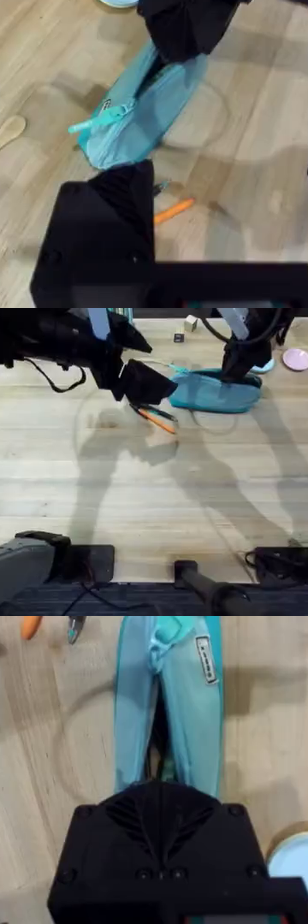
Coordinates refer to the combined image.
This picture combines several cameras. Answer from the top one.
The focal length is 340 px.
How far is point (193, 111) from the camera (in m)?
0.459
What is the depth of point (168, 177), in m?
0.420
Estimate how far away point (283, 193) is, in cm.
43.2
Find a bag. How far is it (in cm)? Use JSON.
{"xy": [138, 112], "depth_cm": 34.9}
